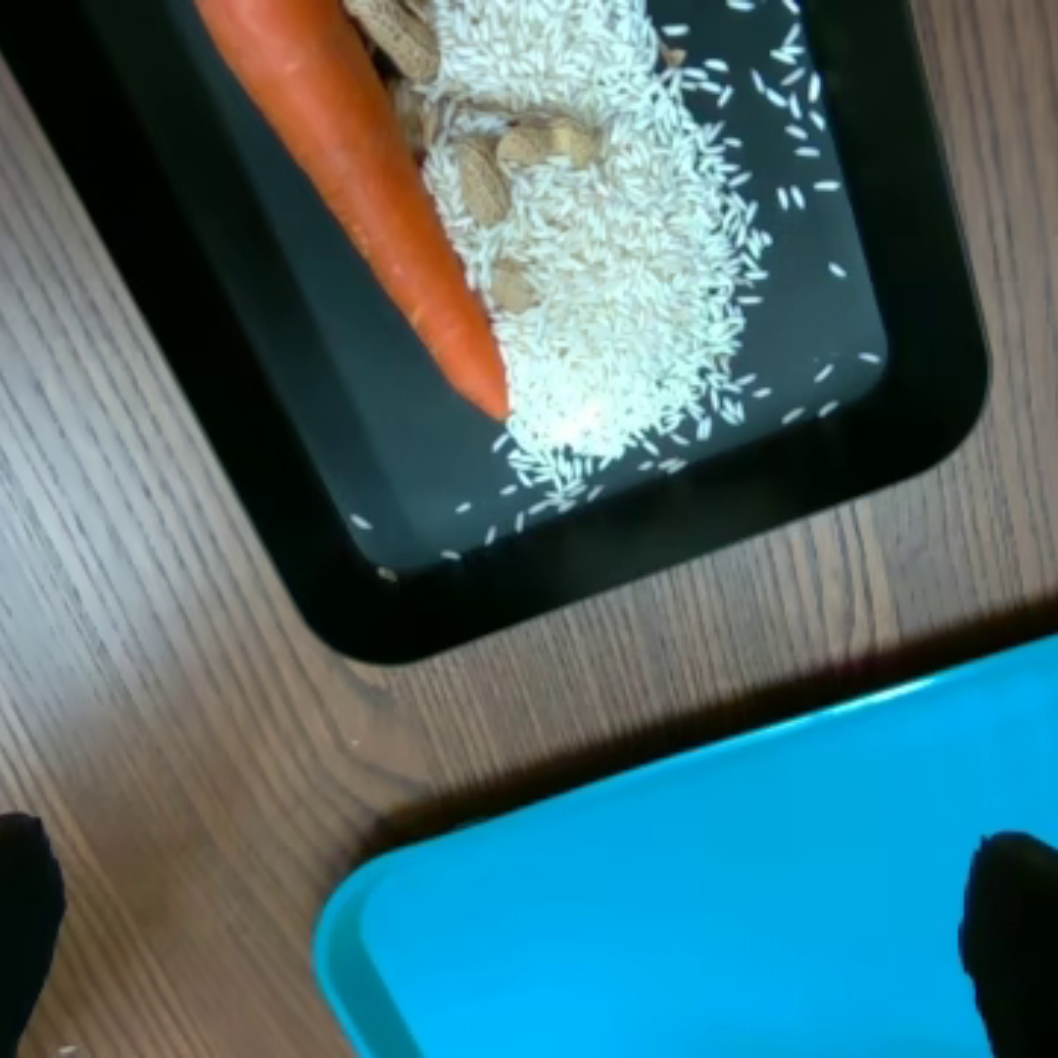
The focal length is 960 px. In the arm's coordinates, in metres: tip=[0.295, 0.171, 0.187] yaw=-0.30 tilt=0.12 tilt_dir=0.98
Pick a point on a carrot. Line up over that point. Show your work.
Carrot: at (292, 48)
Where the gripper would land: (491, 423)
Offset right in the image ≈ -0.046 m
Offset up in the image ≈ 0.094 m
Image right, in the arm's axes = (cos(yaw), sin(yaw)) = (cos(-0.30), sin(-0.30)) = (0.955, -0.296)
Image up, in the arm's axes = (-sin(yaw), cos(yaw)) = (0.296, 0.955)
Move = offset right × image right + offset up × image up = -0.046 × (0.955, -0.296) + 0.094 × (0.296, 0.955) = (-0.016, 0.103) m
Target = tip + move = (0.295, 0.171) + (-0.016, 0.103) = (0.279, 0.274) m
Length of the move = √((-0.016)² + 0.103²) = 0.104 m
Lined up before moving (within 0.02 m)? 0.104 ≥ 0.02, so no
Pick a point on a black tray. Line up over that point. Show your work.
Black tray: at (239, 265)
Where the gripper would land: (491, 423)
Offset right in the image ≈ -0.069 m
Offset up in the image ≈ 0.044 m
Image right, in the arm's axes = (cos(yaw), sin(yaw)) = (cos(-0.30), sin(-0.30)) = (0.955, -0.296)
Image up, in the arm's axes = (-sin(yaw), cos(yaw)) = (0.296, 0.955)
Move = offset right × image right + offset up × image up = -0.069 × (0.955, -0.296) + 0.044 × (0.296, 0.955) = (-0.053, 0.062) m
Target = tip + move = (0.295, 0.171) + (-0.053, 0.062) = (0.242, 0.233) m
Length of the move = √((-0.053)² + 0.062²) = 0.082 m
Lined up before moving (within 0.02 m)? 0.082 ≥ 0.02, so no
